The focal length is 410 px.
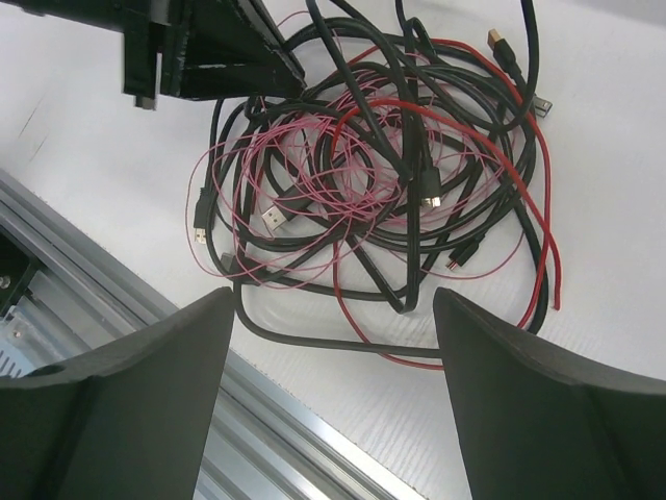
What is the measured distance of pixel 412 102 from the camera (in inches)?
11.15

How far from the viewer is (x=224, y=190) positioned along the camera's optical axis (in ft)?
1.179

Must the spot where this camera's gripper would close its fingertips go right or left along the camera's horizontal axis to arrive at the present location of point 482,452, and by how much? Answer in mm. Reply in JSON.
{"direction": "right", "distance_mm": 38}

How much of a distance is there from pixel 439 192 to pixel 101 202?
12.94 inches

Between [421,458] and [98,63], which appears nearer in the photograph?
[421,458]

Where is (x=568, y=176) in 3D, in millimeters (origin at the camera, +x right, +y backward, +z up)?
(158, -281, 49)

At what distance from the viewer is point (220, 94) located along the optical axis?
24.3 cm

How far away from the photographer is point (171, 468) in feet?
0.316

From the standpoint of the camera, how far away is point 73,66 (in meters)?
0.456

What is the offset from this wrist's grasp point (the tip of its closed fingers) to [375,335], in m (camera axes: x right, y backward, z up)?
(0.028, -0.146, -0.045)

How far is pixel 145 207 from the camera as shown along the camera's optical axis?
38.1 cm

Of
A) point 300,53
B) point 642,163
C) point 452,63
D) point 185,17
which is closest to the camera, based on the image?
point 185,17

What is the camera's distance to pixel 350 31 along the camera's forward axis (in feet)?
1.117

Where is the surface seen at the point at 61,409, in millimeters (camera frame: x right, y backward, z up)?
(-41, -58, -24)

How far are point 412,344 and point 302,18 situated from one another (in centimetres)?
30.5

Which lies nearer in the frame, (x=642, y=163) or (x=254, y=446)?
(x=642, y=163)

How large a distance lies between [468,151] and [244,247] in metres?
0.190

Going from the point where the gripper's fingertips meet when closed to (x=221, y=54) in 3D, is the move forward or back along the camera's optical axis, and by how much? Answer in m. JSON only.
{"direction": "forward", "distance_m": 0.069}

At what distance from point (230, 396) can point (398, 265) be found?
6.59 inches

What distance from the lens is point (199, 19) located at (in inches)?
7.65

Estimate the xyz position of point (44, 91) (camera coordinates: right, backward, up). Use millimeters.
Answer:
(-339, -463, 180)

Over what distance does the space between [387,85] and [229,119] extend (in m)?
0.143

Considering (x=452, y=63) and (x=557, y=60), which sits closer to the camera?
(x=557, y=60)

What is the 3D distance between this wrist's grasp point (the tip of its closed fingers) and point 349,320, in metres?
0.152

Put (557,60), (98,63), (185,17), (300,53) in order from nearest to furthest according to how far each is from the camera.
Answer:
(185,17) < (557,60) < (300,53) < (98,63)

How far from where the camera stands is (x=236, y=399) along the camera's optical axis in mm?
317

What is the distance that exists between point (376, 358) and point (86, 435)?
9.56 inches
